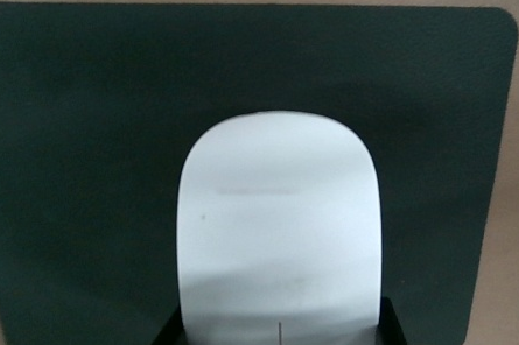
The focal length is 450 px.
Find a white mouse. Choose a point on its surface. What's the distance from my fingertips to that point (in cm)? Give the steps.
Where the fingertips would meet: pixel (286, 319), depth ≈ 16.4 cm
White mouse: pixel (279, 216), depth ≈ 13.1 cm
Forward = object depth - fingertip depth = 13.1 - 16.4 = -3.3 cm
Right of the fingertips ≈ 0.0 cm
Down from the fingertips ≈ -4.3 cm
Straight-line distance = √(forward² + right² + down²) = √((-3.3)² + 0.0² + (-4.3)²) = 5.4 cm
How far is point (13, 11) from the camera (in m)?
0.149
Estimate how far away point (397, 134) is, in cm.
17.6
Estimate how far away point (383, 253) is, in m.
0.196
